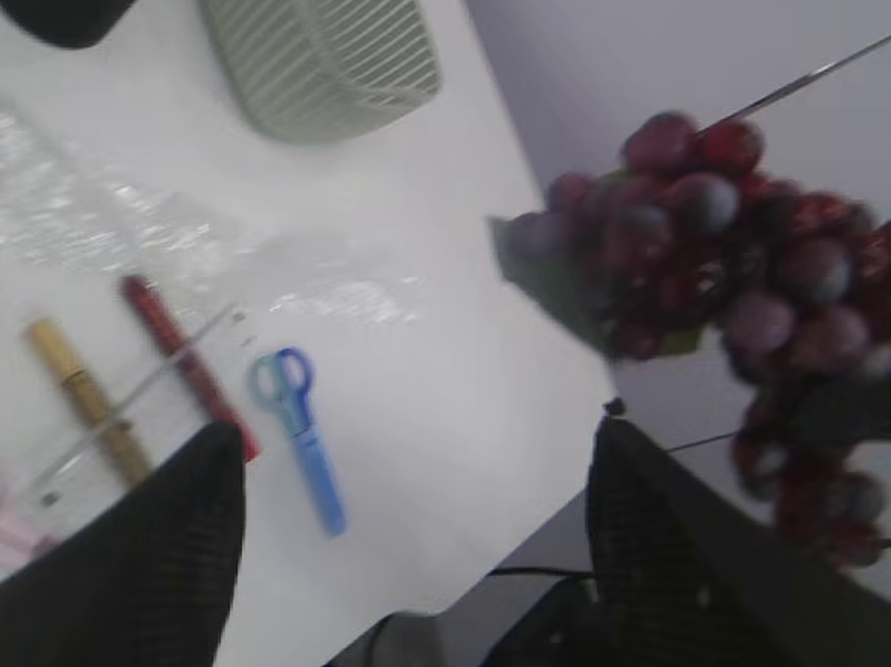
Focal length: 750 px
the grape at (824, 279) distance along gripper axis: 9.8 centimeters
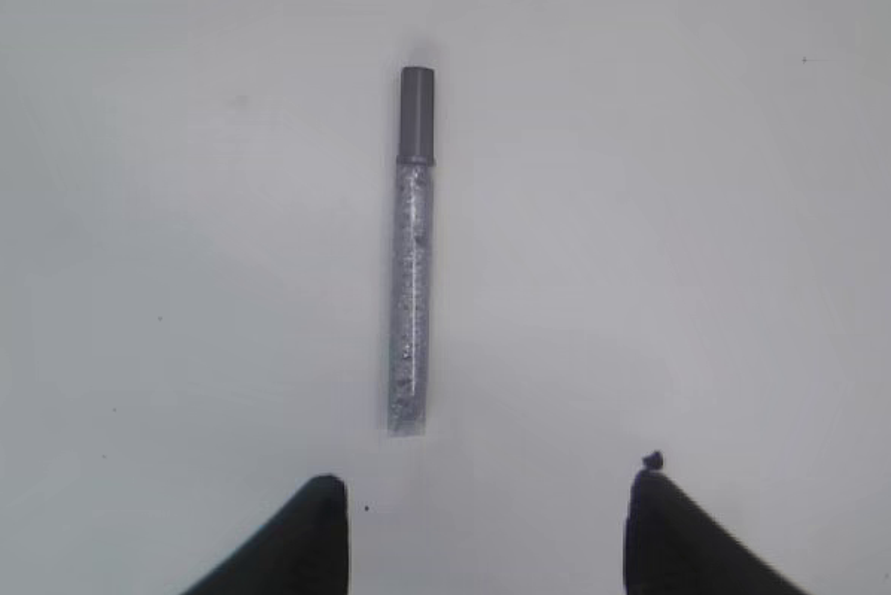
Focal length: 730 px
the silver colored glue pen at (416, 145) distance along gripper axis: 16.1 centimeters
